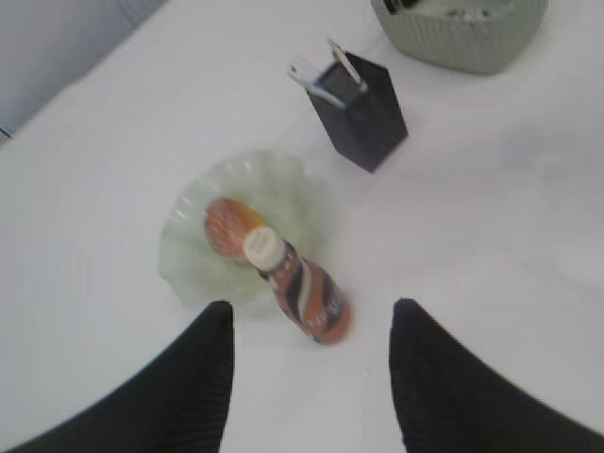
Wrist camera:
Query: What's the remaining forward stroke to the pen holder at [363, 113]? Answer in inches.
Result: 16.8
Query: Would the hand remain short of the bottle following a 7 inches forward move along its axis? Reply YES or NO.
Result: YES.
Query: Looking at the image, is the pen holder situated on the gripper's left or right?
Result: right
